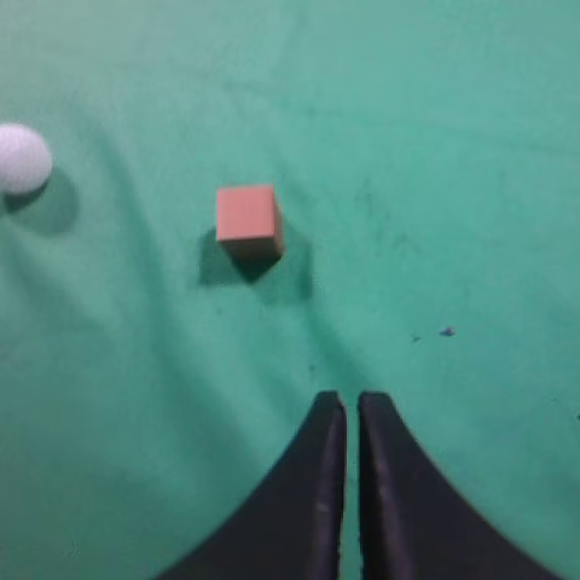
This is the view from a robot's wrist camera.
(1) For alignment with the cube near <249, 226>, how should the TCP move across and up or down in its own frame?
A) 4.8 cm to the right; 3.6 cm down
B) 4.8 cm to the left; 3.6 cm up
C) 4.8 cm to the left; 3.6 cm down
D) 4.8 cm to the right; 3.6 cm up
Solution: C) 4.8 cm to the left; 3.6 cm down
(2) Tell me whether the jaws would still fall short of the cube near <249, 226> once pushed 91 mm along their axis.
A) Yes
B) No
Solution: A) Yes
